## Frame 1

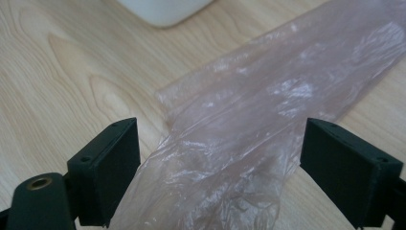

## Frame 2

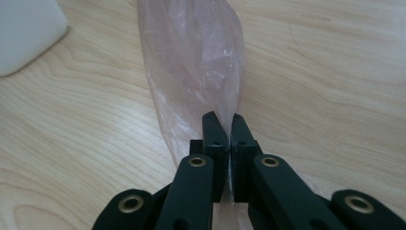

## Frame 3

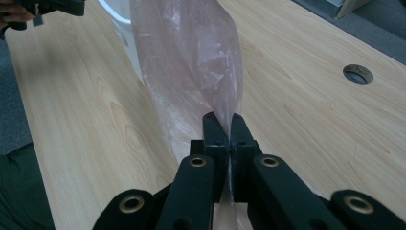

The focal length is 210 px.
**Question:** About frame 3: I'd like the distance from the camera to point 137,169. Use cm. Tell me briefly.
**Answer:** 28.9 cm.

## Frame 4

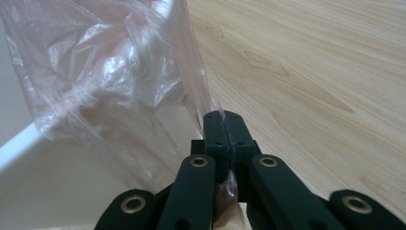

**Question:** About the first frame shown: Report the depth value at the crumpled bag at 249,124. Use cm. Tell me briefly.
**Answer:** It's 14.5 cm away.

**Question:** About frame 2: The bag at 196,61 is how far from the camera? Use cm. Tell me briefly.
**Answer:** 14.8 cm.

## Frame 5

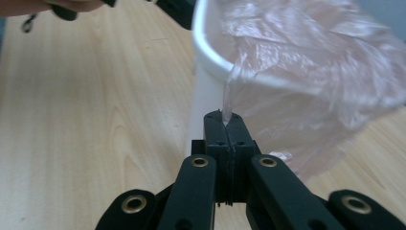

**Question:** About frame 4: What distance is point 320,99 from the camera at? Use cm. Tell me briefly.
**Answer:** 21.3 cm.

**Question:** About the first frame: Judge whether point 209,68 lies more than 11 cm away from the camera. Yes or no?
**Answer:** yes

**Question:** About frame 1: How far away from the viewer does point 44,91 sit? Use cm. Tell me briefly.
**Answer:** 14.7 cm from the camera.

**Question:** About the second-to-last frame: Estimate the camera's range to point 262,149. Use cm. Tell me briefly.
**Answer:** The depth is 19.8 cm.

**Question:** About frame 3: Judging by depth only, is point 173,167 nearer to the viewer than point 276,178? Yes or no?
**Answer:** no

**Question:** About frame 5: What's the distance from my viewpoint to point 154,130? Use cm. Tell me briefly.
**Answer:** Maybe 25.2 cm.

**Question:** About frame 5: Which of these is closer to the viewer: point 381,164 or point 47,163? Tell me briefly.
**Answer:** Point 47,163 is nearer the lens.

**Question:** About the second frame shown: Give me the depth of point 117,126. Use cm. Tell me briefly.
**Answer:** Somewhere near 16.7 cm.

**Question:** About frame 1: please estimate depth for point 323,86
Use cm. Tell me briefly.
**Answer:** Approximately 16.4 cm.

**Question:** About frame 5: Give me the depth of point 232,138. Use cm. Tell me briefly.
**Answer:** Estimated at 8.4 cm.

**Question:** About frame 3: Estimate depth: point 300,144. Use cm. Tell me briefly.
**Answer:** Close to 30.0 cm.

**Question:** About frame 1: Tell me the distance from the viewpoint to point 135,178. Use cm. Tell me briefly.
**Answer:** Point 135,178 sits about 12.5 cm away.

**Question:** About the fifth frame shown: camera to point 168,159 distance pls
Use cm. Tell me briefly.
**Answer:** Approximately 23.2 cm.

